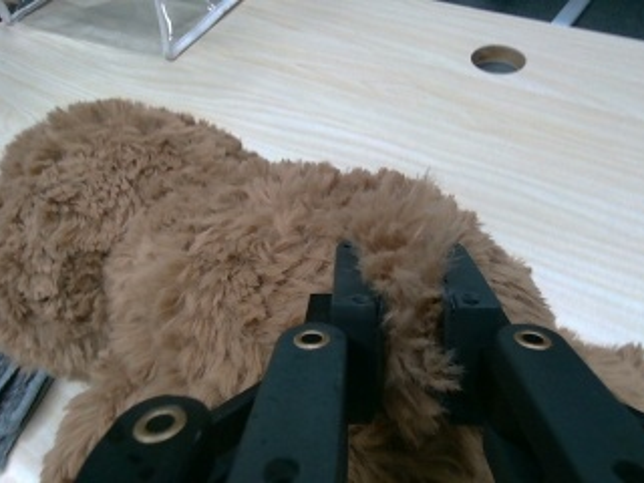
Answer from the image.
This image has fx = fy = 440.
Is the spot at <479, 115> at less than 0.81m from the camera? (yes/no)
yes
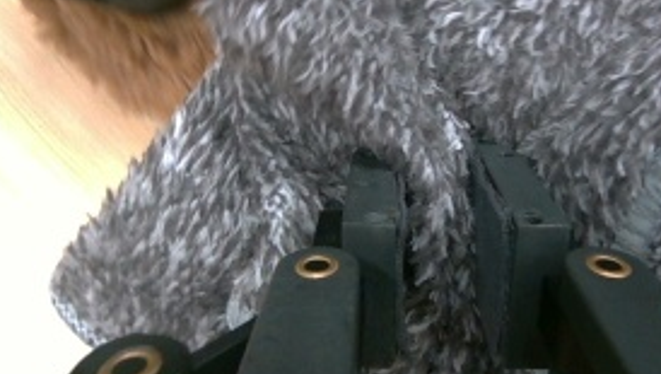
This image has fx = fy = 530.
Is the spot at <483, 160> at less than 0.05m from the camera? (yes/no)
no
